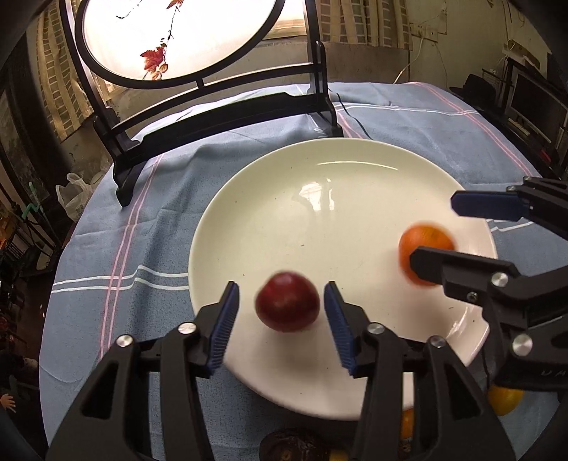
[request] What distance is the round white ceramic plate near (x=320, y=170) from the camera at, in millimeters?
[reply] Approximately 226 millimeters
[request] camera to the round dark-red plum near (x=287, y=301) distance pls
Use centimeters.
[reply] Approximately 11.6 centimeters
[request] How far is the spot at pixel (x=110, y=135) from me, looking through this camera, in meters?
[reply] Approximately 0.244 meters
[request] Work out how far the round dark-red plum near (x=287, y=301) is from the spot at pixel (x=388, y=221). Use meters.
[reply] Approximately 0.127 meters
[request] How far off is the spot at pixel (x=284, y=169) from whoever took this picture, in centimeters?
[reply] Approximately 22.5 centimeters
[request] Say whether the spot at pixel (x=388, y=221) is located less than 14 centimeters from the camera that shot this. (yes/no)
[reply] No
